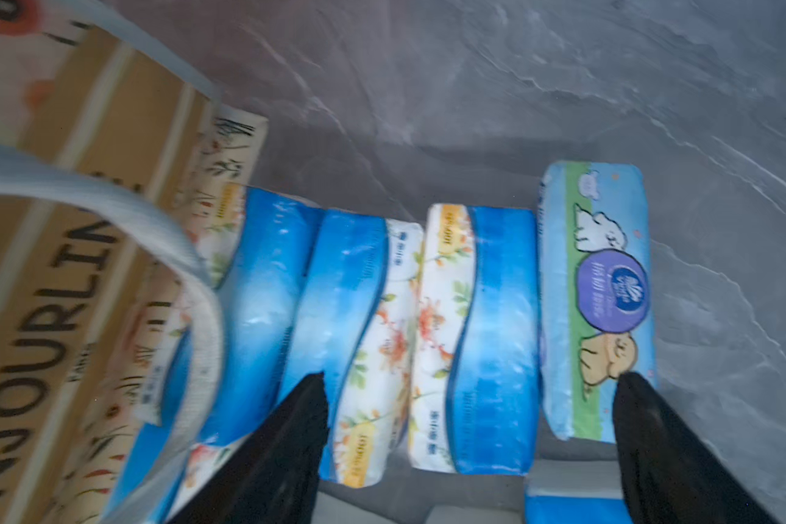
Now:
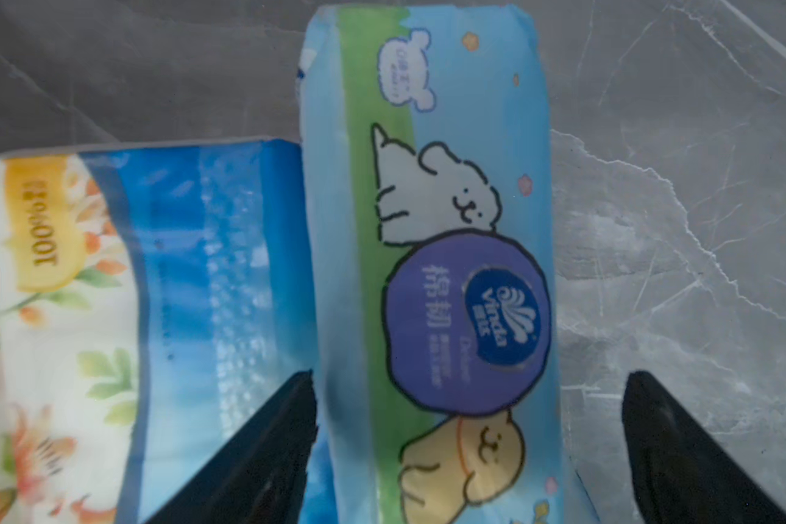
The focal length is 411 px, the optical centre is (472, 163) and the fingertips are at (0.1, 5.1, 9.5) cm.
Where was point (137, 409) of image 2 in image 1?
[467, 310]
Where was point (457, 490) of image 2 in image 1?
[604, 367]
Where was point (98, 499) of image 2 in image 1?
[448, 347]
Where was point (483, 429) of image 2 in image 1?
[617, 339]
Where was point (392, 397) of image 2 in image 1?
[578, 317]
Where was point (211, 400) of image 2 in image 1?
[495, 313]
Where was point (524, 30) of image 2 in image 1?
[637, 174]
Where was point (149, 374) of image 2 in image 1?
[474, 296]
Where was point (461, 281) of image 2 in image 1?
[608, 270]
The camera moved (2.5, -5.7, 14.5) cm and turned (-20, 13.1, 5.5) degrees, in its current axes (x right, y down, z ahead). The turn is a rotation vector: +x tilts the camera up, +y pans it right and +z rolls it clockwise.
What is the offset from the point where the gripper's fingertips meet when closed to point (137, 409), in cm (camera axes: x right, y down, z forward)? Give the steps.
In image 1: (467, 310)
Lens distortion: small
Without the rotation = (467, 310) rotated by (20, -13.1, -5.5) degrees = (381, 166)
Shift in x = 381 - 137 = 244 px
Pixels from centre = 381 - 472 = -91 px
Depth = (focal length × move right - pixels from centre × move ahead) / shift = (411 × 2.5 - (-91) × 14.5) / 244 = (1027.5 - (-1319.5)) / 244 = 2347 / 244 = 9.6 cm
Right of the camera ≈ -7.9 cm
Down from the camera ≈ 5.4 cm
From the fingertips = (right, down, depth) - fingertips = (-7.9, 5.4, 9.6) - (0.1, 5.1, 9.5) = (-8.0, 0.3, 0.1) cm
Would closing now pinch that exact spot? no
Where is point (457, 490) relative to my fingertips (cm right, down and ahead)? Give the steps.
In image 1: (604, 367)
Lens distortion: small
Without the rotation = (604, 367) rotated by (20, -13.1, -5.5) degrees = (508, 197)
Shift in y = 197 - 490 = -293 px
Pixels from centre = 197 - 163 = 34 px
Depth = (focal length × move down - pixels from centre × move ahead) / shift = (411 × (-5.7) - 34 × 14.5) / (-293) = (-2342.7 - 493) / (-293) = -2835.7 / (-293) = 9.7 cm
Right of the camera ≈ -0.3 cm
Down from the camera ≈ 7.2 cm
From the fingertips = (right, down, depth) - fingertips = (-0.3, 7.2, 9.7) - (0.1, 5.1, 9.5) = (-0.4, 2.1, 0.2) cm
Would closing now pinch that exact spot? no
